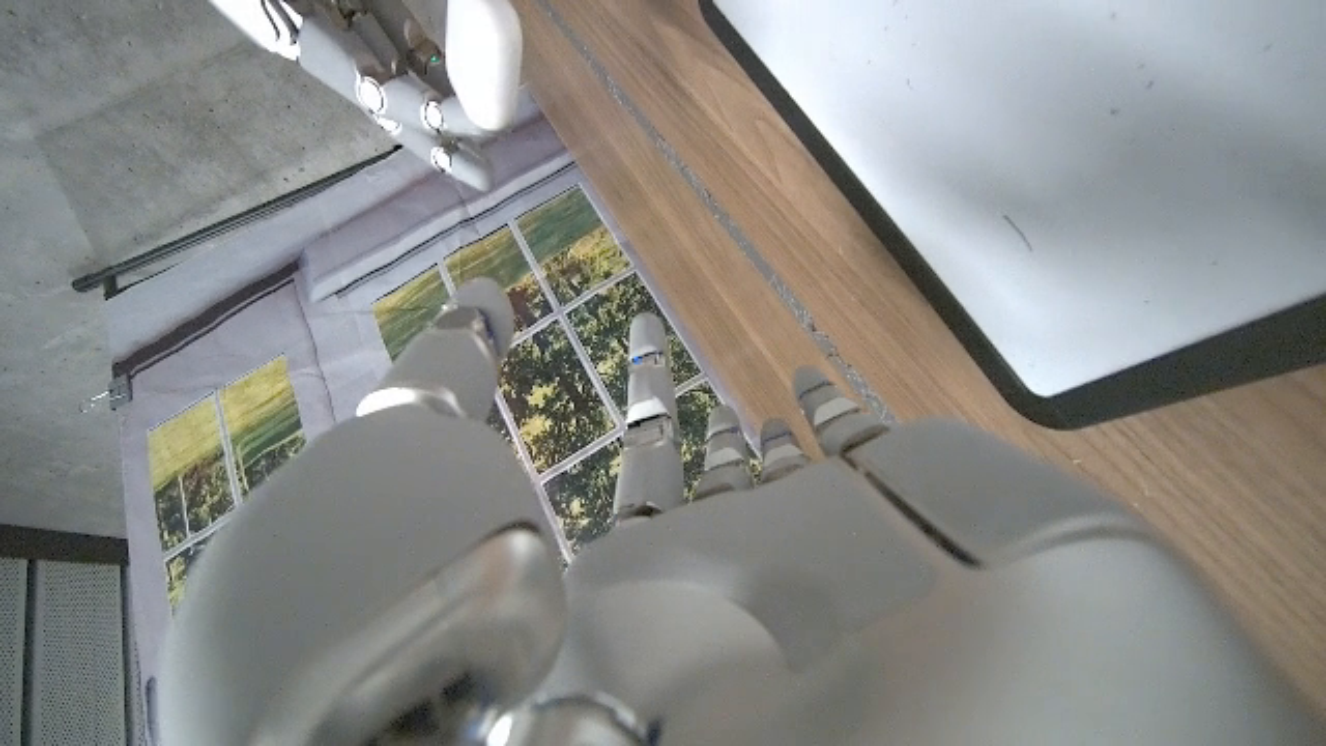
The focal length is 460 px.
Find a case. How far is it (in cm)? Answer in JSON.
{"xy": [483, 54], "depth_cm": 18.9}
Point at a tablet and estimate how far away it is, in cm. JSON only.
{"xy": [1078, 168], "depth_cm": 13.6}
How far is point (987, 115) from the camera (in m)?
0.152
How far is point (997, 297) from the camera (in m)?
0.179
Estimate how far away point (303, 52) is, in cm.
21.0
